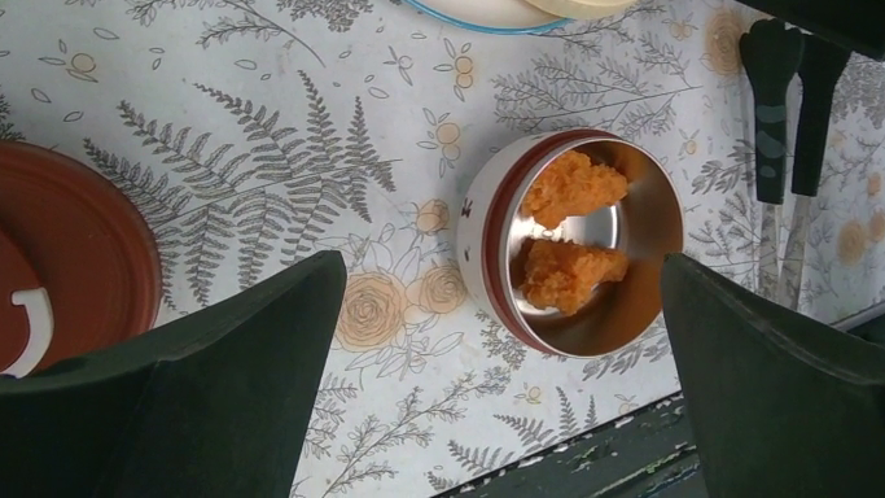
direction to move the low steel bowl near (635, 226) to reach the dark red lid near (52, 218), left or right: left
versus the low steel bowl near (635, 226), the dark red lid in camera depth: closer
